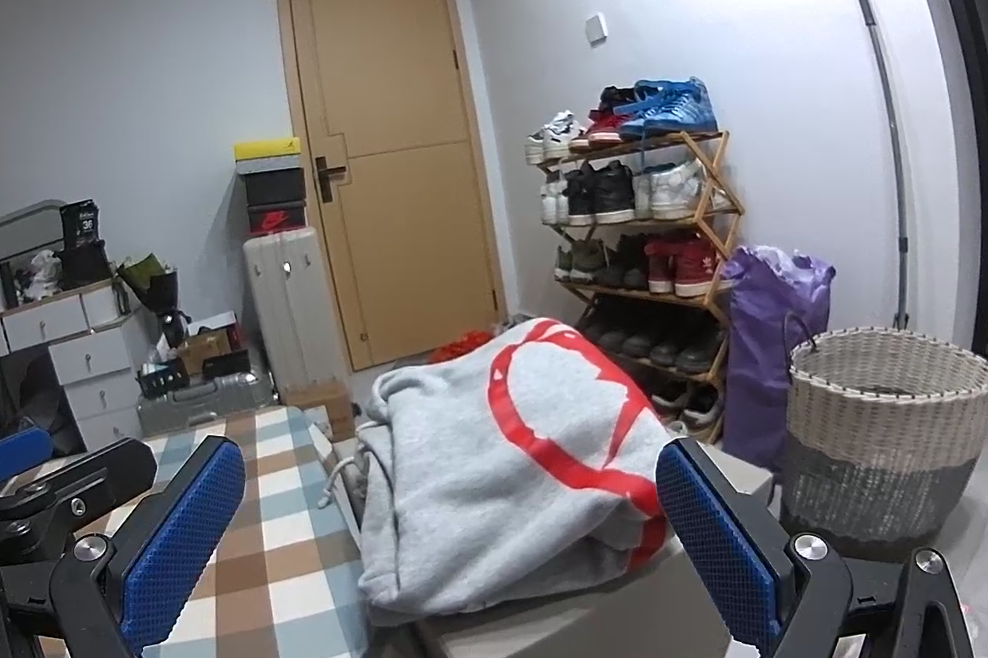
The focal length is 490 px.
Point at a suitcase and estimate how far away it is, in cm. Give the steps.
Position in the image: (289, 286)
Endpoints: (259, 320), (333, 304)
Size in pixels = √((333 - 259)² + (320 - 304)²) = 76 px
Real size ≈ 25.7 cm
Distance = focal length · real size / size in pixels = 490 · 25.7 / 76 = 165.7 cm
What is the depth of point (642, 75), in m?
1.250
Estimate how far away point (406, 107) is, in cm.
207.0
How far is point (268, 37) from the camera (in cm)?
179.9
